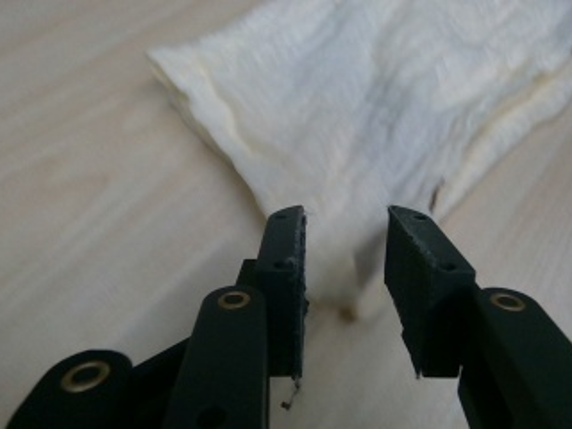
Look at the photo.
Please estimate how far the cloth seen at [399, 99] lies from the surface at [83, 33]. 15.2 cm
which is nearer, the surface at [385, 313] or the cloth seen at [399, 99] the surface at [385, 313]
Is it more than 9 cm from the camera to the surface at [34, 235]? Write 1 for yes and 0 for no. 1
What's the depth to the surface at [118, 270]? 14.4 cm
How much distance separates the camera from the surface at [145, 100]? 17.5 cm
